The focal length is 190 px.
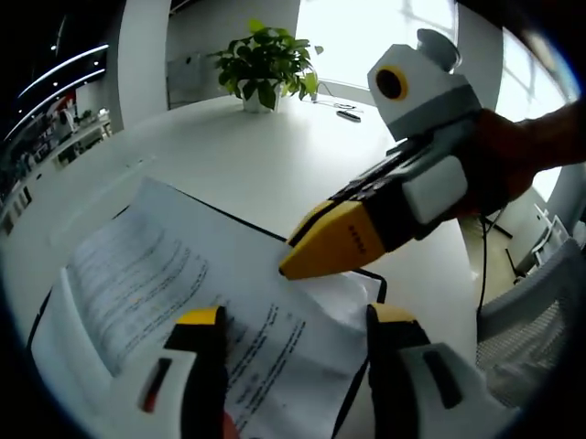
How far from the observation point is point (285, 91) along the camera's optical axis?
1.999ft

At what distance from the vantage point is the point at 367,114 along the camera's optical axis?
0.862 m

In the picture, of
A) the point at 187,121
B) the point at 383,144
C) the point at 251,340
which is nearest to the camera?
the point at 251,340

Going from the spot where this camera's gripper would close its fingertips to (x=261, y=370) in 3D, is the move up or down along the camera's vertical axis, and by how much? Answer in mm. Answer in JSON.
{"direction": "down", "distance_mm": 33}

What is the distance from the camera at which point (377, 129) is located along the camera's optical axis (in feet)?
2.010

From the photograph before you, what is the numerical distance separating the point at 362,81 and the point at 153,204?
2.283 m

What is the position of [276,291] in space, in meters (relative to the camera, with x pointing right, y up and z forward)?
(-0.014, -0.052, 0.134)

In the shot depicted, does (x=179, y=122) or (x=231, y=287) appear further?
(x=179, y=122)

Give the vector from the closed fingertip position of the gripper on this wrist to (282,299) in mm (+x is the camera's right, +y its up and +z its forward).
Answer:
(-13, 2, 13)

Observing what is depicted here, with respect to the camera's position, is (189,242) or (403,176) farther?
(189,242)

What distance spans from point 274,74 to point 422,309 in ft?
2.092

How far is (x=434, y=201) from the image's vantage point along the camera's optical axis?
0.218 ft

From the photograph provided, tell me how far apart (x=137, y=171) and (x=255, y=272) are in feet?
1.048

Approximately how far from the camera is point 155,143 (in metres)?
0.373

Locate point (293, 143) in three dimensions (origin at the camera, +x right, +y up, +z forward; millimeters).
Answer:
(-5, 160, 380)

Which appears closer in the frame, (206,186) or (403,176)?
(403,176)

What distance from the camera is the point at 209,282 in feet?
0.437

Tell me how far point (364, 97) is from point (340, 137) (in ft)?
5.873

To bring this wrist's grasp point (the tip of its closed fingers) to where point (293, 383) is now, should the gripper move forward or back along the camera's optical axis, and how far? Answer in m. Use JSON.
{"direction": "back", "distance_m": 0.030}

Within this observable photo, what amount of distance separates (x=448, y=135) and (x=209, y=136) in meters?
0.454

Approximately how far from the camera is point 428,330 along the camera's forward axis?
0.120 meters

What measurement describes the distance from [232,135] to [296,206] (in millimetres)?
287

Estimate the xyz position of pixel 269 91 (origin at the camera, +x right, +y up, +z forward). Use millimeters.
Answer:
(-79, 391, 488)

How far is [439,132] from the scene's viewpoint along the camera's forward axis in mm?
85

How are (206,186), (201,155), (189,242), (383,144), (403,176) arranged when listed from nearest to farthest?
(403,176), (189,242), (206,186), (201,155), (383,144)

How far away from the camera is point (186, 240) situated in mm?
161

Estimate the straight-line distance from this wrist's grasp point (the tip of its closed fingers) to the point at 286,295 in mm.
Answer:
19
